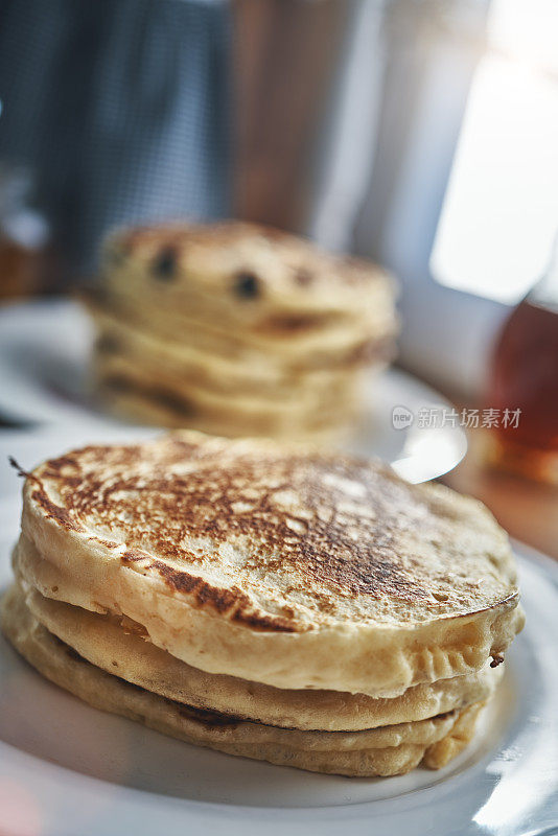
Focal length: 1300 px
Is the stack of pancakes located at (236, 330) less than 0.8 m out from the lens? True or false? true
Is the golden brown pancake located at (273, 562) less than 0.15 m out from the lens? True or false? false
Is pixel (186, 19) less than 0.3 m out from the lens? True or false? false
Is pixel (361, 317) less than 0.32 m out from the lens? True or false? false
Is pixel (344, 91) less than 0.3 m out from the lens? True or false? false
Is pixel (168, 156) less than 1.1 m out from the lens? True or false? true
